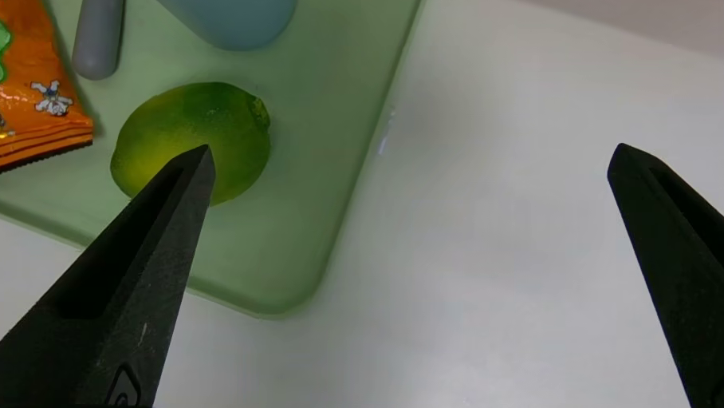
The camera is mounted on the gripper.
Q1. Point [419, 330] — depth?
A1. Around 29.9 centimetres.

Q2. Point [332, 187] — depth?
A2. Around 30.7 centimetres.

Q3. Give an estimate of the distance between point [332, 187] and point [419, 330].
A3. Around 9.6 centimetres.

